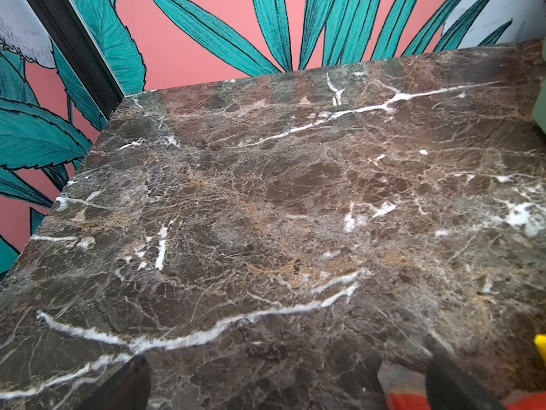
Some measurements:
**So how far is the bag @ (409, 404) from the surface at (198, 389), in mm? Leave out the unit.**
111

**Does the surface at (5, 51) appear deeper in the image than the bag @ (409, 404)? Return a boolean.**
true

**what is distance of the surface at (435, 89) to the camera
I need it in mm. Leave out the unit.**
293

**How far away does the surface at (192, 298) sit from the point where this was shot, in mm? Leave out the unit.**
195

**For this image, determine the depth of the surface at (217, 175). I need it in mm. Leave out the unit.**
269

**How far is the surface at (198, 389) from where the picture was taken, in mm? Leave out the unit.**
160

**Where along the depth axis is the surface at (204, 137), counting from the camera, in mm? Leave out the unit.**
312

